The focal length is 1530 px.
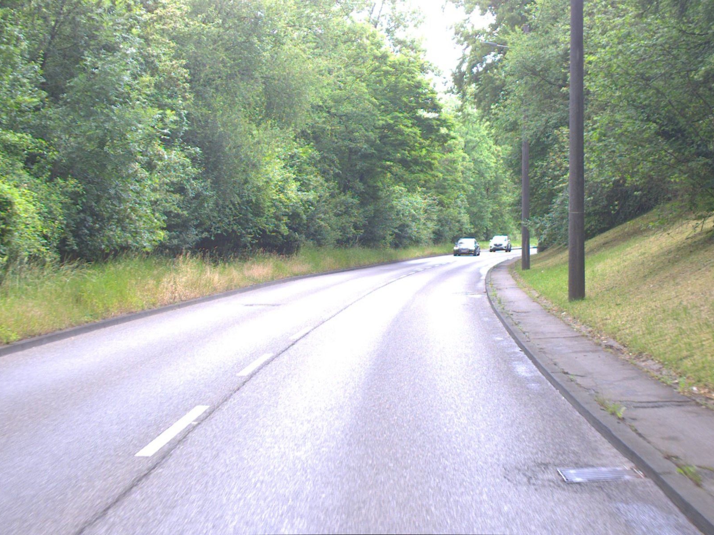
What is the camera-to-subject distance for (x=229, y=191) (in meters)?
44.4

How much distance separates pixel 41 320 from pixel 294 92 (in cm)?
2554

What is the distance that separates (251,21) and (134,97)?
42.4 feet

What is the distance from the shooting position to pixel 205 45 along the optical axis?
4193 cm

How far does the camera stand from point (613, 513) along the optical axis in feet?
27.9

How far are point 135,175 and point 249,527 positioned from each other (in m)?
24.3

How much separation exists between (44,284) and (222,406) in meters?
10.8

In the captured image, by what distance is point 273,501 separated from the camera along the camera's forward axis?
29.0 feet

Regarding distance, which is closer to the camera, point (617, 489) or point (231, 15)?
point (617, 489)

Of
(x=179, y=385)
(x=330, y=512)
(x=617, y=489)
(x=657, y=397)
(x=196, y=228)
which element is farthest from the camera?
(x=196, y=228)

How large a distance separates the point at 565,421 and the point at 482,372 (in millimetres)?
4582

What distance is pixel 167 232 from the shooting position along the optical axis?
124ft

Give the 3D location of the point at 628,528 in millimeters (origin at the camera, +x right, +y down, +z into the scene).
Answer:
(1456, 1391, 8185)

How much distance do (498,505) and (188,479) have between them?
6.83 feet

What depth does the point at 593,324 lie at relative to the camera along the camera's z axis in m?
24.8

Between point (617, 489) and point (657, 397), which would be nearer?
point (617, 489)

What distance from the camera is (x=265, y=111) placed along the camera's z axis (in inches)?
1762

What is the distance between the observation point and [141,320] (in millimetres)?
26929

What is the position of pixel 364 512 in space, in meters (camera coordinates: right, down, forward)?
(0.04, 1.35, 8.50)

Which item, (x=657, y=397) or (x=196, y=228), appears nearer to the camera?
(x=657, y=397)

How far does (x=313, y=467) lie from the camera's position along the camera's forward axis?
400 inches

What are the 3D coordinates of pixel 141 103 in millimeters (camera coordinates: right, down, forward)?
(-4693, -3559, 33339)

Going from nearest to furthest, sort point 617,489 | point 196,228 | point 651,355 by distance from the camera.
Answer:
point 617,489 → point 651,355 → point 196,228
